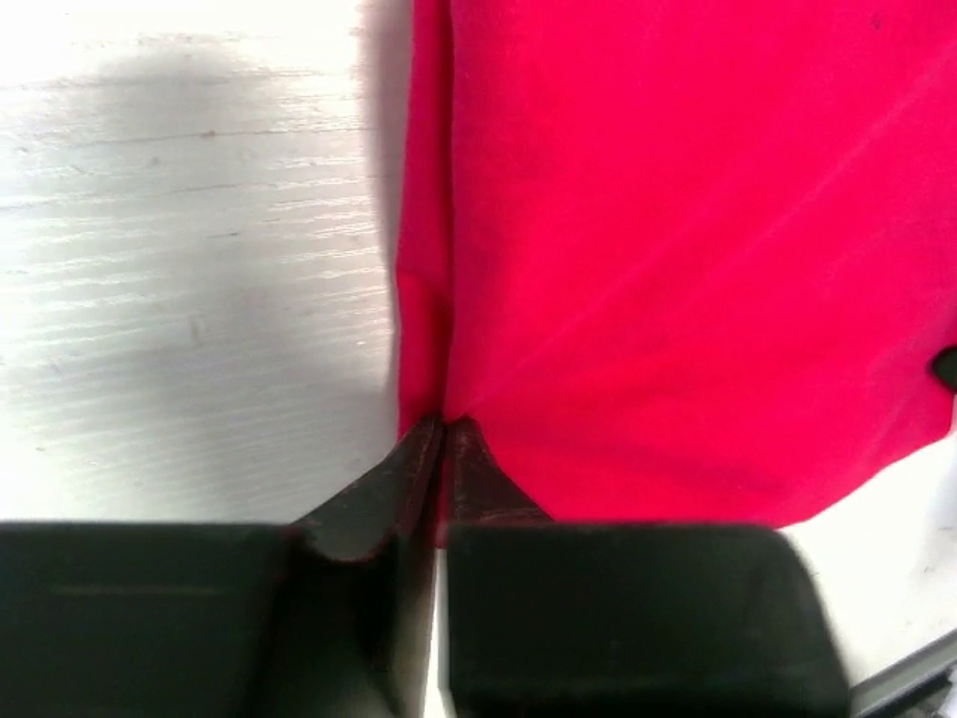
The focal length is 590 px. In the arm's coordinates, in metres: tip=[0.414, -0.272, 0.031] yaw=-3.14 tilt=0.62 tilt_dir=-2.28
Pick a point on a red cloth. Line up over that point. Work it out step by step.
Red cloth: pixel (676, 269)
Spot straight below the gripper: (442, 426)
Error right in the image ≈ 0.064 m
Error up in the image ≈ 0.036 m
Image right, in the arm's axes = (cos(yaw), sin(yaw)) = (cos(-3.14), sin(-3.14)) = (-1.000, -0.002)
Image up, in the arm's axes = (-sin(yaw), cos(yaw)) = (0.002, -1.000)
Move = error right × image right + error up × image up = 0.064 × (-1.000, -0.002) + 0.036 × (0.002, -1.000) = (-0.064, -0.036) m
New position = tip + move = (0.414, -0.272) + (-0.064, -0.036) = (0.350, -0.308) m
Distance to move = √((-0.064)² + (-0.036)²) = 0.073 m
Lined up before moving (within 0.02 m)? 0.073 ≥ 0.02, so no
